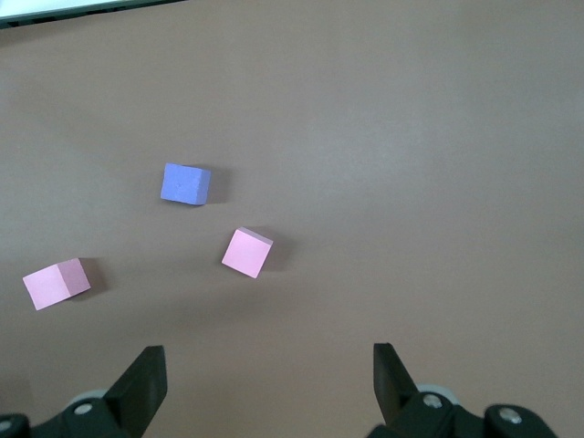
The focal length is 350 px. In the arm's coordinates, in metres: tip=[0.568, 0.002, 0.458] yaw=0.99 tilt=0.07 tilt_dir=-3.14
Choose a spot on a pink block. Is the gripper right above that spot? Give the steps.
Pink block: at (248, 250)
Going straight down, the gripper lands at: (295, 238)
Gap right in the image ≈ -0.074 m
Gap up in the image ≈ -0.013 m
Image right, in the arm's axes = (cos(yaw), sin(yaw)) = (cos(0.99), sin(0.99)) = (0.549, 0.836)
Image up, in the arm's axes = (-sin(yaw), cos(yaw)) = (-0.836, 0.549)
Move = gap right × image right + gap up × image up = -0.074 × (0.549, 0.836) + (-0.013) × (-0.836, 0.549) = (-0.030, -0.069) m
Goal = tip + move = (0.568, 0.002) + (-0.030, -0.069) = (0.538, -0.067) m
Length of the move = √((-0.030)² + (-0.069)²) = 0.075 m
Lined up (within 0.02 m)? 0.075 ≥ 0.02, so no
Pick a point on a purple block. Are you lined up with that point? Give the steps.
Purple block: at (185, 184)
Going straight down, the gripper lands at: (295, 238)
Gap right in the image ≈ -0.172 m
Gap up in the image ≈ 0.094 m
Image right, in the arm's axes = (cos(yaw), sin(yaw)) = (cos(0.99), sin(0.99)) = (0.549, 0.836)
Image up, in the arm's axes = (-sin(yaw), cos(yaw)) = (-0.836, 0.549)
Move = gap right × image right + gap up × image up = -0.172 × (0.549, 0.836) + 0.094 × (-0.836, 0.549) = (-0.173, -0.092) m
Goal = tip + move = (0.568, 0.002) + (-0.173, -0.092) = (0.395, -0.090) m
Length of the move = √((-0.173)² + (-0.092)²) = 0.196 m
Lined up (within 0.02 m)? 0.196 ≥ 0.02, so no
